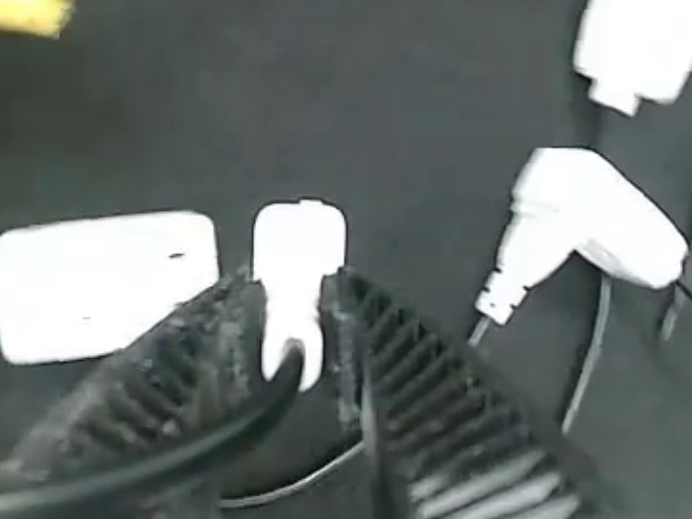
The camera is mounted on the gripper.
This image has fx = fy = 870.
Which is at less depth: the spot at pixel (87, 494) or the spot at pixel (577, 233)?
The spot at pixel (87, 494)

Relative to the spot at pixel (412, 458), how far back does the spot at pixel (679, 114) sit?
Roughly 8.8 inches

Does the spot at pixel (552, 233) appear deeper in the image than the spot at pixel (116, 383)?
Yes

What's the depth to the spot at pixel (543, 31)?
Roughly 11.4 inches

